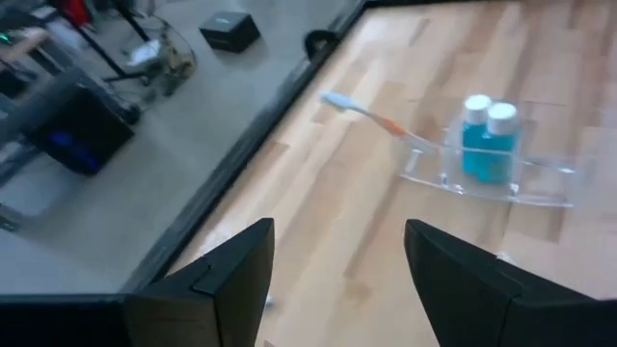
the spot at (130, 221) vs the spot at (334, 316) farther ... the spot at (130, 221)
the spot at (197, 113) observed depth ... 8.0 ft
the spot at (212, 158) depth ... 6.6 ft
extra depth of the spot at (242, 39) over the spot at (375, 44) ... 7.1 ft
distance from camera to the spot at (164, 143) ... 7.6 ft
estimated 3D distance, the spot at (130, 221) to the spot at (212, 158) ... 2.1 ft
